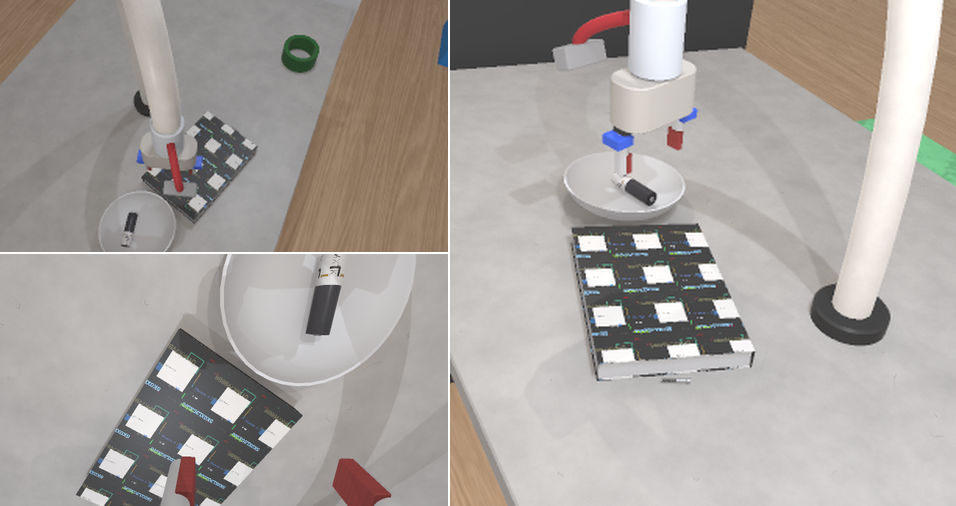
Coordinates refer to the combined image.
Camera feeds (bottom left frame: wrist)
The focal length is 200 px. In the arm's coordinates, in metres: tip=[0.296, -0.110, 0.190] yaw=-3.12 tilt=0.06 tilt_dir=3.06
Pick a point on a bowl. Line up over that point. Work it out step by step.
Bowl: at (287, 281)
Going straight down, the gripper lands at: (230, 398)
Gap right in the picture ≈ 0.053 m
Gap up in the picture ≈ 0.112 m
Picture right, in the arm's axes = (cos(yaw), sin(yaw)) = (cos(-3.12), sin(-3.12)) = (-1.000, -0.022)
Picture up, in the arm's axes = (-sin(yaw), cos(yaw)) = (0.022, -1.000)
Move = gap right × picture right + gap up × picture up = 0.053 × (-1.000, -0.022) + 0.112 × (0.022, -1.000) = (-0.051, -0.113) m
New position = tip + move = (0.296, -0.110) + (-0.051, -0.113) = (0.245, -0.223) m
Length of the move = √((-0.051)² + (-0.113)²) = 0.124 m
Already lined up (within 0.02 m)? 0.124 ≥ 0.02, so no
